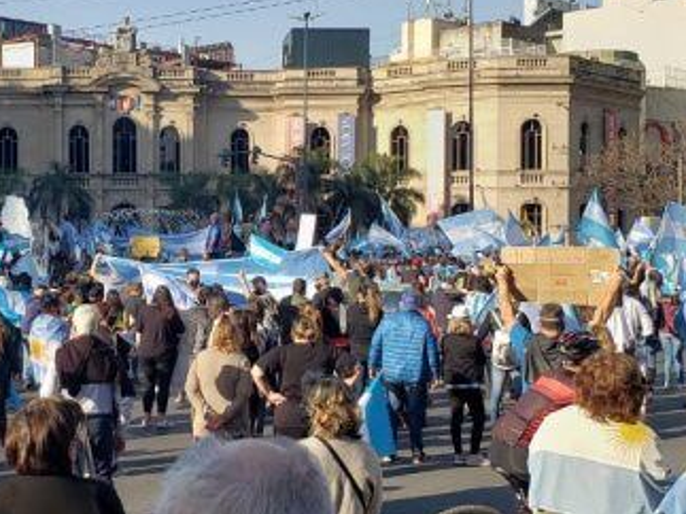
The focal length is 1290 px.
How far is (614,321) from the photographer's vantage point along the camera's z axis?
52.2 ft

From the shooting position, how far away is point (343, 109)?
65.0 meters

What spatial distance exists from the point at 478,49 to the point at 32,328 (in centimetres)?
5474

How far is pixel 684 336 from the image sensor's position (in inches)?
701

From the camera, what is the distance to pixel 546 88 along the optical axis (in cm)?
6048

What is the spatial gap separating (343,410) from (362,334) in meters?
9.05

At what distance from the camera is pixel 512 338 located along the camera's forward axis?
1373 centimetres

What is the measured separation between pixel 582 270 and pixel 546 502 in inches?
531

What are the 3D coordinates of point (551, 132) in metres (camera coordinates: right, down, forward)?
(9.51, -5.73, 60.68)

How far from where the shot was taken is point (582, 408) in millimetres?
5443

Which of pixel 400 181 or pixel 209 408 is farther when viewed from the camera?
pixel 400 181

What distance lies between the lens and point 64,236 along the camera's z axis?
38.0 metres

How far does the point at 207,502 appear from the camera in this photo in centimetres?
203

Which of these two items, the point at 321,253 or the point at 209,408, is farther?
the point at 321,253

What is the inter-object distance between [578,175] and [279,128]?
14.9 meters

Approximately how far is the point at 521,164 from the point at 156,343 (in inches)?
1893

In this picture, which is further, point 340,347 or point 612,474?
point 340,347

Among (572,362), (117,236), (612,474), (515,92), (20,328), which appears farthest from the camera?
(515,92)

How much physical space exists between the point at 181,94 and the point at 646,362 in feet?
158

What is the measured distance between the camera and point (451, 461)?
1283cm

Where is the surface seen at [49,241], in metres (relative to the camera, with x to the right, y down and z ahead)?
(-8.55, -0.46, 37.13)

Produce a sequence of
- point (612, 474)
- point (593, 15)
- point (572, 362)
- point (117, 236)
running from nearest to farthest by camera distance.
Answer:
point (612, 474)
point (572, 362)
point (117, 236)
point (593, 15)

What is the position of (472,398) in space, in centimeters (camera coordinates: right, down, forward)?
(126, 139, 1289)
